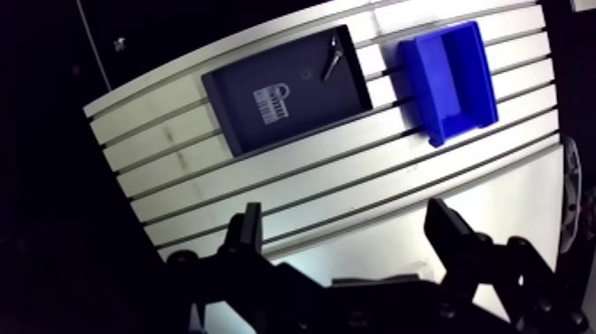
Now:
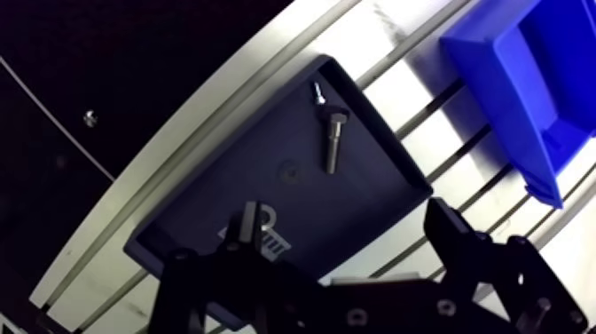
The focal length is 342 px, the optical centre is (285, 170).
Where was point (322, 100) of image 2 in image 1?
[333, 44]
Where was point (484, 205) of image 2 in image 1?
[401, 145]
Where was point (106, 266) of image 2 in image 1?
[170, 93]
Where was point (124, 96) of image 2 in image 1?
[157, 38]
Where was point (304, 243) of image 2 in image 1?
[296, 117]
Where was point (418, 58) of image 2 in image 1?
[385, 46]
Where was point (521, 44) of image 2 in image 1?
[445, 62]
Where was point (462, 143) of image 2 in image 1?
[396, 99]
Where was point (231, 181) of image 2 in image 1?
[274, 66]
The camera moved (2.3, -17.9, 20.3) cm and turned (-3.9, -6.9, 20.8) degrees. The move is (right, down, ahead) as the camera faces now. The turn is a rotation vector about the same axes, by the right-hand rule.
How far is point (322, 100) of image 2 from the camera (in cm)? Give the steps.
Same point in image 1: (333, 44)
Lens distortion: too large to triangulate
Estimated depth ≈ 21.9 cm
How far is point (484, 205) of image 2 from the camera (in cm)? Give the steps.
Same point in image 1: (401, 145)
Lens distortion: too large to triangulate
Estimated depth ≈ 27.7 cm
